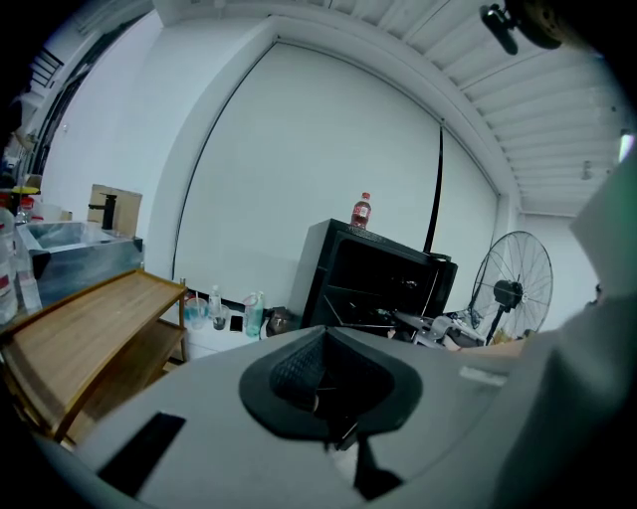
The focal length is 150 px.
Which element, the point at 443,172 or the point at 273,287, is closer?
the point at 273,287

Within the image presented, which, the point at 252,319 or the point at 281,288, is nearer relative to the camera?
the point at 252,319

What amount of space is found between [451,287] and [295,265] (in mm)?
736

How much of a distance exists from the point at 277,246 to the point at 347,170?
0.633 metres

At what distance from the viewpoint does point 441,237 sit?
3.663 feet

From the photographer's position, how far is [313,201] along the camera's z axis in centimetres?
84.0

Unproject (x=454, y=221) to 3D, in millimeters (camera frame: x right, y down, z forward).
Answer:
(1290, -311, 1159)

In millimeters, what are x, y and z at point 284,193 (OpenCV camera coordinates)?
(-207, -338, 798)

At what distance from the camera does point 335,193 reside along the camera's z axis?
0.864m

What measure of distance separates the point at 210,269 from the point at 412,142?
1.729 meters

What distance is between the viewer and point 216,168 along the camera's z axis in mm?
696

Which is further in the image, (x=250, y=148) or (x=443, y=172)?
(x=443, y=172)

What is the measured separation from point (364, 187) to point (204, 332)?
1264 mm

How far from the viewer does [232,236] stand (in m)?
0.767

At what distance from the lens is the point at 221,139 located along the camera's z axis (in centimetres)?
67.3

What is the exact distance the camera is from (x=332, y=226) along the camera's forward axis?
318mm

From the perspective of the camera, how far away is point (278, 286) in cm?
85.3
